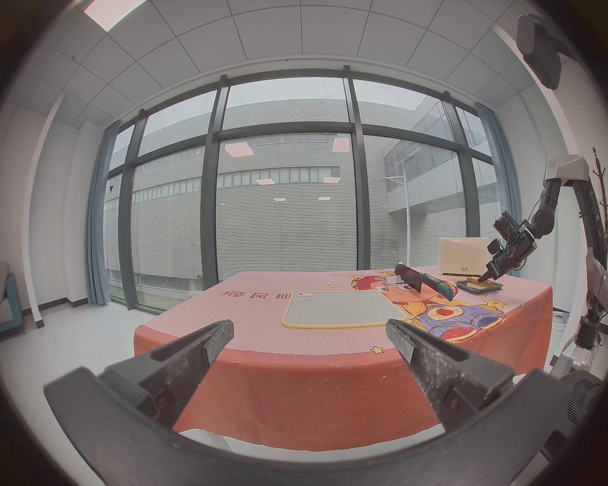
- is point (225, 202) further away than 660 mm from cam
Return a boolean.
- True
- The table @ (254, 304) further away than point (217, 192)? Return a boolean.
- False
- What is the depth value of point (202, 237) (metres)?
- 1.426 m.
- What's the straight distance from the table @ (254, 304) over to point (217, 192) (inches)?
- 60.0 in.
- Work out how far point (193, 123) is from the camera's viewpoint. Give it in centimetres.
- 143.7 cm.
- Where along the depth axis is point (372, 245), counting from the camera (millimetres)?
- 1486 mm.
